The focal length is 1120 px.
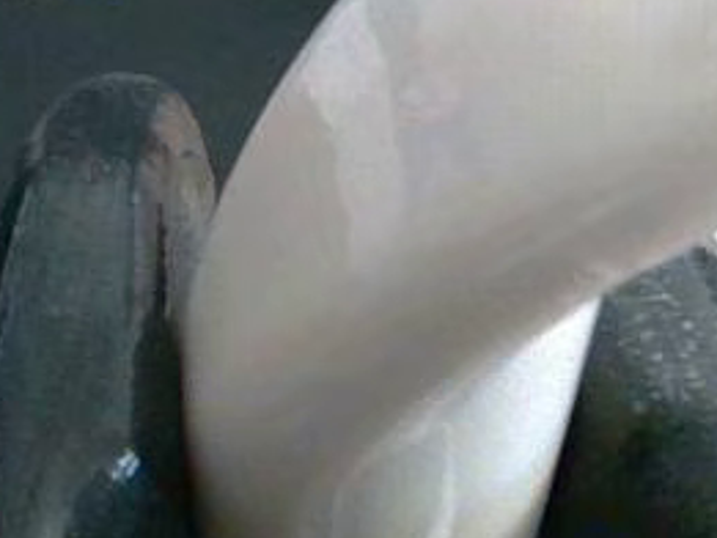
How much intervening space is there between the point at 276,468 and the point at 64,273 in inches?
0.62

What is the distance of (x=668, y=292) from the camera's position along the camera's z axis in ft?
0.223

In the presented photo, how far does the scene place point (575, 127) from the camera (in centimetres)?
6.2

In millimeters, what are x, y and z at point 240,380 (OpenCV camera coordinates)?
(-6, 6, 61)

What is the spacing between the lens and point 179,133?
3.07 inches

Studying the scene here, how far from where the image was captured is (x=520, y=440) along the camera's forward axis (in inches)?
2.44

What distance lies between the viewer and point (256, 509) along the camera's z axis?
0.064 meters

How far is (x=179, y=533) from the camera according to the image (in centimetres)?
6.2

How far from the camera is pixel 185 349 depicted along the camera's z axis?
64mm

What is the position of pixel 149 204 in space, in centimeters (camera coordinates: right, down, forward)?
(-1.3, -0.4, 6.7)

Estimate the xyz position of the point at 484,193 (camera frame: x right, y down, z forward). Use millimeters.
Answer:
(7, -4, 62)

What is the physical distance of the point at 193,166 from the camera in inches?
3.11

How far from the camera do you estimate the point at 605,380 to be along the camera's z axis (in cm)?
6.5
